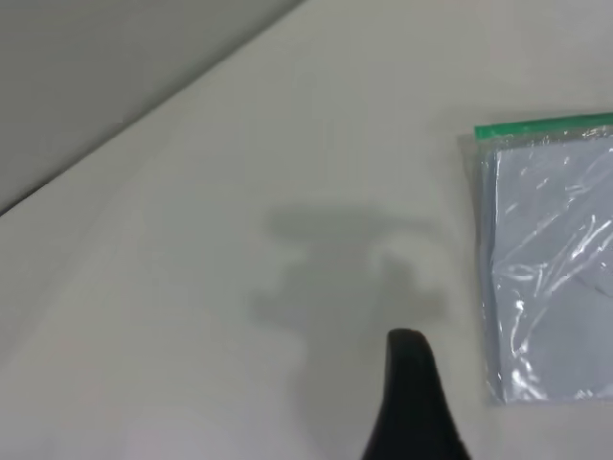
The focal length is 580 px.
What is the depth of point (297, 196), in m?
0.522
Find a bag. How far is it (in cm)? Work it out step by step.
Pixel: (556, 259)
Endpoints: (540, 120), (550, 400)
Size in the image = sqrt((550 - 540)**2 + (400 - 120)**2) = 280 px
Actual size ~ 23.6 cm
Distance from the camera = focal length * actual size / size in the image = 580 * 23.6 / 280 = 48.9 cm
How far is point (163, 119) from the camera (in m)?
0.537
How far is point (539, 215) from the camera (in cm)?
49.5
